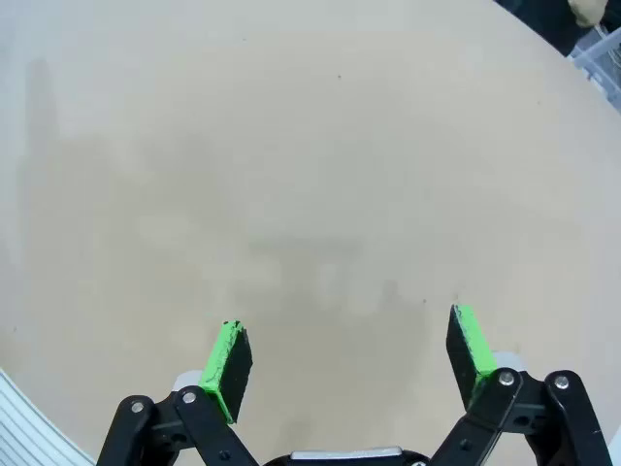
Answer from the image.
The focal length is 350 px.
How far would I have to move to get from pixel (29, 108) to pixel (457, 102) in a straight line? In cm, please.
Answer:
39.8 cm
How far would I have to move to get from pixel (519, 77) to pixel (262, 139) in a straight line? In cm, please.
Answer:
25.7 cm
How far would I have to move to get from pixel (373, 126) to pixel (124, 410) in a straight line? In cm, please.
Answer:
24.5 cm
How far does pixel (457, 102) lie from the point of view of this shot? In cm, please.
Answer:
26.6 cm
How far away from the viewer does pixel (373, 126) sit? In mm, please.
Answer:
258 mm
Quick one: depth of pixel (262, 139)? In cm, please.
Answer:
25.1 cm
